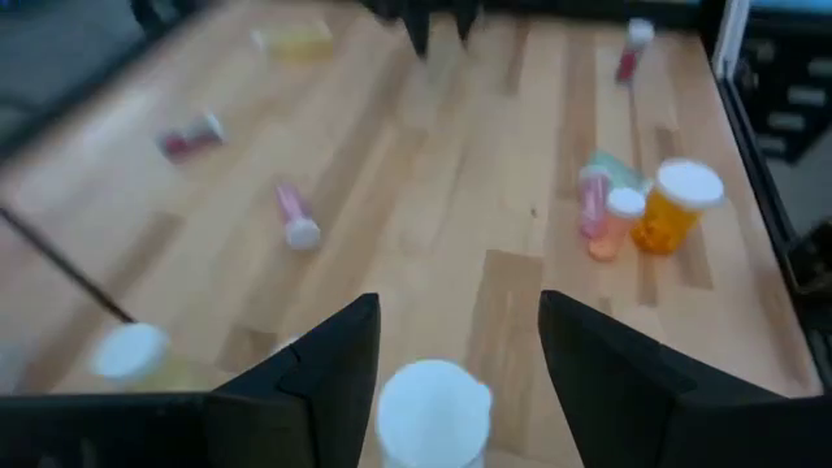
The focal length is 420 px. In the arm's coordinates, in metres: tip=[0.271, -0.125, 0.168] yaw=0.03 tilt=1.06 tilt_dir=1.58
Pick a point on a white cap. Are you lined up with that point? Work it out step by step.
White cap: pixel (689, 182)
Going straight down, the gripper lands at: (444, 388)
Offset right in the picture ≈ 0.188 m
Offset up in the picture ≈ 0.171 m
Picture right, in the arm's axes = (cos(yaw), sin(yaw)) = (cos(0.03), sin(0.03)) = (1.000, 0.030)
Picture up, in the arm's axes = (-sin(yaw), cos(yaw)) = (-0.030, 1.000)
Move = offset right × picture right + offset up × picture up = 0.188 × (1.000, 0.030) + 0.171 × (-0.030, 1.000) = (0.183, 0.177) m
New position = tip + move = (0.271, -0.125) + (0.183, 0.177) = (0.454, 0.052) m
Distance to move = √(0.183² + 0.177²) = 0.255 m
Lined up (within 0.02 m)? 0.255 ≥ 0.02, so no
